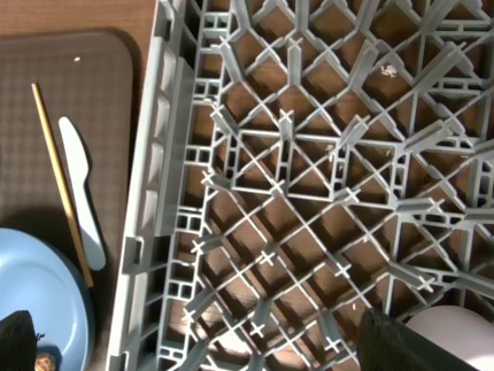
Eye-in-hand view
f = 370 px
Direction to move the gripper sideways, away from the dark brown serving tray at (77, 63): right.
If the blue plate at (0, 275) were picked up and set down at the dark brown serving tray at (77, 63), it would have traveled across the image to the right.
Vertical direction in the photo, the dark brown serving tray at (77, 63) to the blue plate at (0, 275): down.
